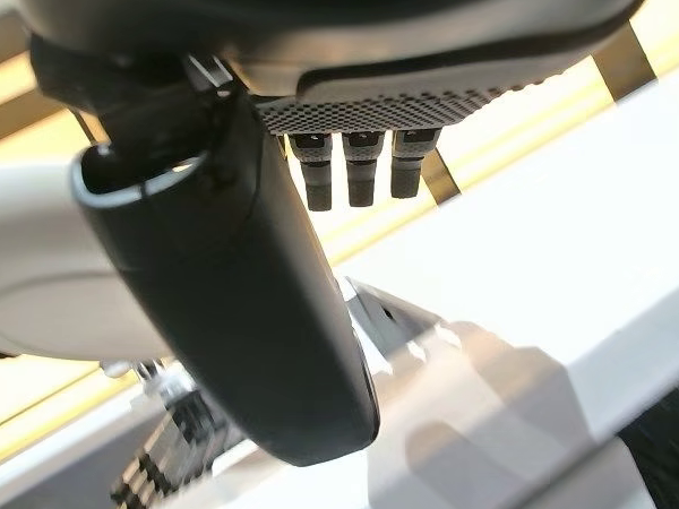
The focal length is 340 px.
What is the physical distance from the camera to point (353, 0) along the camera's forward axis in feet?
0.13

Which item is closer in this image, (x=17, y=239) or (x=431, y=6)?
(x=431, y=6)

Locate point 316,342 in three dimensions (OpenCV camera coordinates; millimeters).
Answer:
(-5, 18, 69)

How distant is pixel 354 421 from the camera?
8.7 centimetres

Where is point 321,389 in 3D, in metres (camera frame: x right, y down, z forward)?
(-0.004, 0.030, 0.076)

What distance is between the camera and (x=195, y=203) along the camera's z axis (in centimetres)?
4.7

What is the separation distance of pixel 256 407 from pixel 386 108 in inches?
2.73

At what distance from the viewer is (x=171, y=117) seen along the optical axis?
48 millimetres

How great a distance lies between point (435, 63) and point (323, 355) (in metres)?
0.06

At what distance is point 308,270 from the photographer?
0.06m

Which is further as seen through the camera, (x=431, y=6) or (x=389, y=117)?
(x=389, y=117)

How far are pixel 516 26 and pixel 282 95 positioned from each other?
0.04 m

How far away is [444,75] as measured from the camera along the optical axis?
5.6 cm

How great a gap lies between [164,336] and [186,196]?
2.9cm

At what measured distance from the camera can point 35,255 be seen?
0.447ft

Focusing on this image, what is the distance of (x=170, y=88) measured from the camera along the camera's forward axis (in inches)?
1.85

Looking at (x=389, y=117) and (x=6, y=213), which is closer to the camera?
(x=389, y=117)
